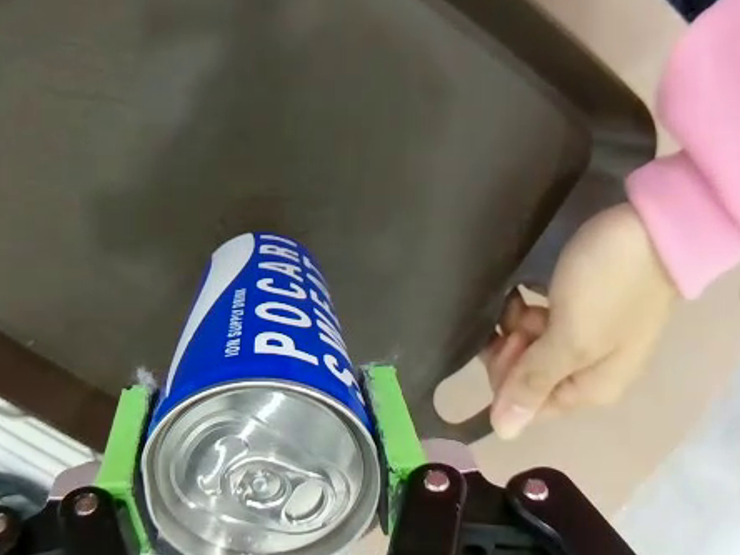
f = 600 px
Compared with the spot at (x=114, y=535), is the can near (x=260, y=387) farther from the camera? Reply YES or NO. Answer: YES
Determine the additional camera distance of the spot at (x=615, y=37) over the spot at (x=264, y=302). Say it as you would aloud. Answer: twenty-nine centimetres
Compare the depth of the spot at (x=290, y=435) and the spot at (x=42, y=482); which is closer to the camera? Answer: the spot at (x=290, y=435)
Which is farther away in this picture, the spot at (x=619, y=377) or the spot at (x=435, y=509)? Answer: the spot at (x=619, y=377)
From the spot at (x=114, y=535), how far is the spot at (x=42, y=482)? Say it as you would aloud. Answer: seventy-one centimetres
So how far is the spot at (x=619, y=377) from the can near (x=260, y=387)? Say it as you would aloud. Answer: twenty-one centimetres
